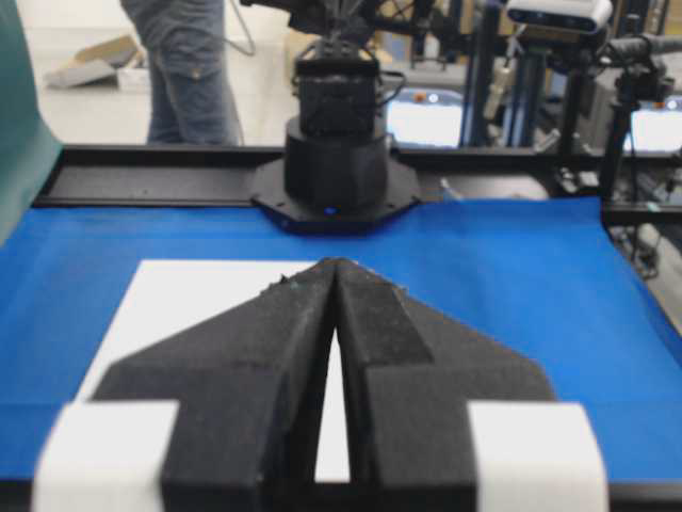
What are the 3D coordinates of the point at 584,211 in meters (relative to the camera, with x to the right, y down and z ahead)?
(0.276, -0.044, 0.733)

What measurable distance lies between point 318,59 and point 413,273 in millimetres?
218

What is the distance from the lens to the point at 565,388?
0.358ft

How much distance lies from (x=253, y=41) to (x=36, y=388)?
3.768m

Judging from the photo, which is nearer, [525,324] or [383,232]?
[525,324]

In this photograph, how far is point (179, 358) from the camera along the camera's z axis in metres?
0.068

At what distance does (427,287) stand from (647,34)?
1.262 feet

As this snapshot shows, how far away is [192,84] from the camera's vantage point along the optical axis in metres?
1.548

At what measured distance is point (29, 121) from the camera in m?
0.725

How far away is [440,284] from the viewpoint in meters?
0.621

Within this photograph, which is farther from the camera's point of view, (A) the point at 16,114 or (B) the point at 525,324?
(A) the point at 16,114

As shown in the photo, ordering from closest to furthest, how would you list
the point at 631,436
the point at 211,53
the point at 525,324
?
the point at 631,436 → the point at 525,324 → the point at 211,53

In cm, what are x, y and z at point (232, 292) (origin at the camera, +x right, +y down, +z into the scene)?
(-8.5, 3.5, 60.0)

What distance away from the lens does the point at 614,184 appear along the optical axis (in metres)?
0.797

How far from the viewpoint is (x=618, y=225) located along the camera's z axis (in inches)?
29.21

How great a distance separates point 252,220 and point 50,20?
3581mm

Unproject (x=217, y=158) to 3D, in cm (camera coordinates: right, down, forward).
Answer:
(-13.3, -11.3, 81.2)

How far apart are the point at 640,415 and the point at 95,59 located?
3.642 m

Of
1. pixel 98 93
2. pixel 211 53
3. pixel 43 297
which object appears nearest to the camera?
pixel 43 297

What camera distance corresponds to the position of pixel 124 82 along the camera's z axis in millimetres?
3250

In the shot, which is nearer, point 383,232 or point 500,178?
point 383,232

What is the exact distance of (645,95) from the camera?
0.735 m

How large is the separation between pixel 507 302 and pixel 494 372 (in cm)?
7.5
